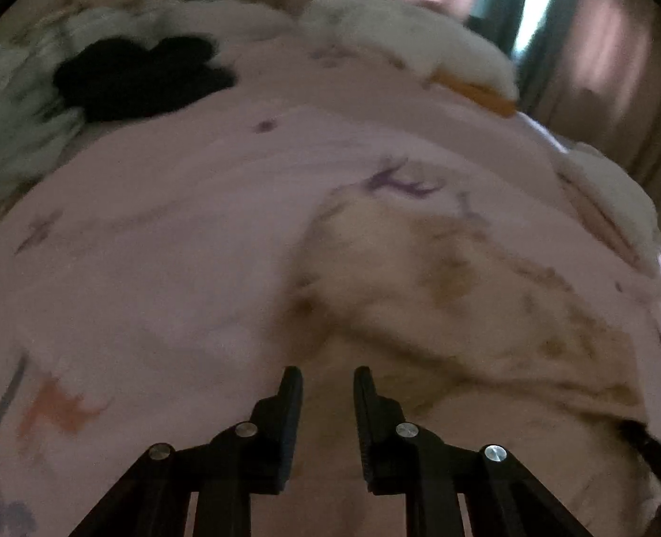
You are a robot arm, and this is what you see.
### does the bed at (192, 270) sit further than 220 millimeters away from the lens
no

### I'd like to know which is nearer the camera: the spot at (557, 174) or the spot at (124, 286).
I'd say the spot at (124, 286).

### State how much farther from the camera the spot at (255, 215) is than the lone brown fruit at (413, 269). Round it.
I can't answer that: there isn't a lone brown fruit in the photo.

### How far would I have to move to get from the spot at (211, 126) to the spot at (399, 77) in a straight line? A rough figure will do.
~394 millimeters

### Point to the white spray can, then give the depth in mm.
I can't find the white spray can in this picture.

